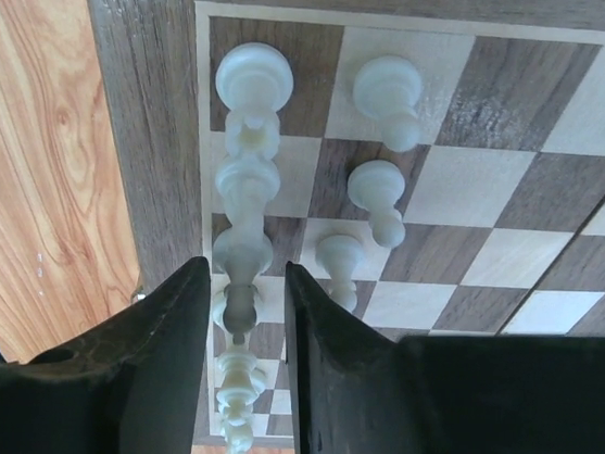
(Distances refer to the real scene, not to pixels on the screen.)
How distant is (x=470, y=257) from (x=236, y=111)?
10.4 centimetres

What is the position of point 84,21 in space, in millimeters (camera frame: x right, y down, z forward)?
(-60, -57, 121)

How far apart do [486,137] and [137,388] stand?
0.105 m

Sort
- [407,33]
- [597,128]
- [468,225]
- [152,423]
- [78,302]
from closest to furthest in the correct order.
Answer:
1. [152,423]
2. [407,33]
3. [597,128]
4. [468,225]
5. [78,302]

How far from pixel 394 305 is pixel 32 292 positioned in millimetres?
164

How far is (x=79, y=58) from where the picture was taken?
129 mm

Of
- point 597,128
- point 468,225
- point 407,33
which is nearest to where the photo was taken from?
point 407,33

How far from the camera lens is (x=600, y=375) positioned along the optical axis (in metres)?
0.035

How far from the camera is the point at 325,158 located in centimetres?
13.0

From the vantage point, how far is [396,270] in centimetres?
16.8

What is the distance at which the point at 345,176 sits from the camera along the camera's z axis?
135mm

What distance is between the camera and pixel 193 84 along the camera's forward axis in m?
0.111

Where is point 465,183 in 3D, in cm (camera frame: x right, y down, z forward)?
(4.7, -1.3, 13.9)

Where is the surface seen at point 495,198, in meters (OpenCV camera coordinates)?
(0.058, -0.009, 0.145)

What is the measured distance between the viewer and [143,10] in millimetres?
97

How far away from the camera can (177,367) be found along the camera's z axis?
0.104 meters

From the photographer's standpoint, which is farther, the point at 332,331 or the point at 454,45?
the point at 454,45

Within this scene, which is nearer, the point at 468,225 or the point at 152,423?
the point at 152,423

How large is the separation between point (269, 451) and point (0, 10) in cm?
35.3

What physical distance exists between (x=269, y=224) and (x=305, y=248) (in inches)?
0.65

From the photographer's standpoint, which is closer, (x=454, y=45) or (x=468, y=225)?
(x=454, y=45)

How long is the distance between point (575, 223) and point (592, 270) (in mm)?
31

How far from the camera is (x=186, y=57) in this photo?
0.346 feet
